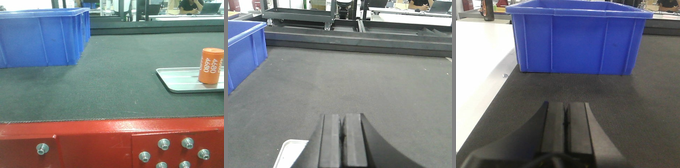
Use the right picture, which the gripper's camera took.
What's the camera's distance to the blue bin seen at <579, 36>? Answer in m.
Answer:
Estimated at 0.450 m.
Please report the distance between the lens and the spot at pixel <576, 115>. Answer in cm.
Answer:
Around 9.9 cm.
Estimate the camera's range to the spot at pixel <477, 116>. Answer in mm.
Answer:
The depth is 344 mm.
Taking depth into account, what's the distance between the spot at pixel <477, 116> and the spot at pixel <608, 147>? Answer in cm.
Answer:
Straight line: 32.9 cm.
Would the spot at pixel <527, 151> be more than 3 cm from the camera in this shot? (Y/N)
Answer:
Y.
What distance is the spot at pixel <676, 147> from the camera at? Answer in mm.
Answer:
Estimated at 286 mm.
